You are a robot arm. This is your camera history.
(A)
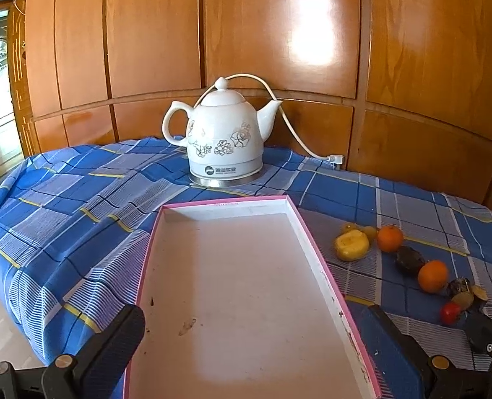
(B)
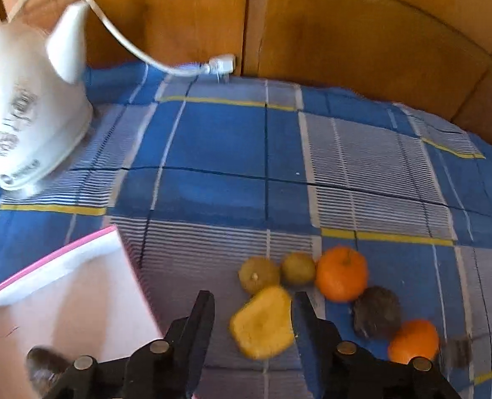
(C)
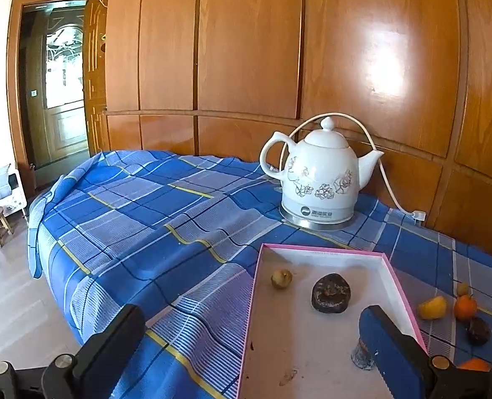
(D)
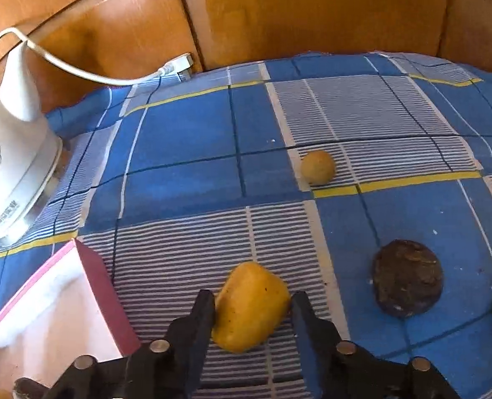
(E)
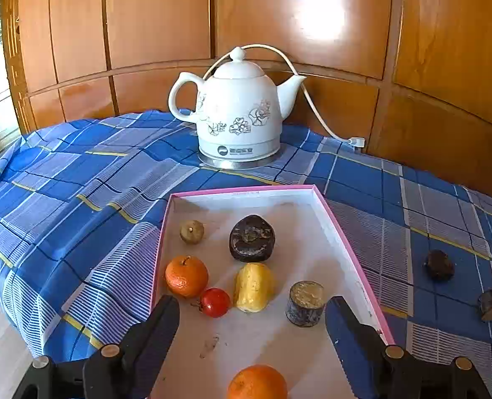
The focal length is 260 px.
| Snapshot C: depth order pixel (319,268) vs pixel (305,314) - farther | pixel (319,268) |
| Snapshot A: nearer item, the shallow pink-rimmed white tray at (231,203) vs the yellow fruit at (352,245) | yellow fruit |
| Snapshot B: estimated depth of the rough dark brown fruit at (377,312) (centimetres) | 15.1 |
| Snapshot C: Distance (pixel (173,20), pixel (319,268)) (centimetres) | 94.1 |
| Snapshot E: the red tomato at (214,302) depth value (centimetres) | 20.0 |
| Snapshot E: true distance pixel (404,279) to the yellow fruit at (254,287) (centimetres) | 17.9 |
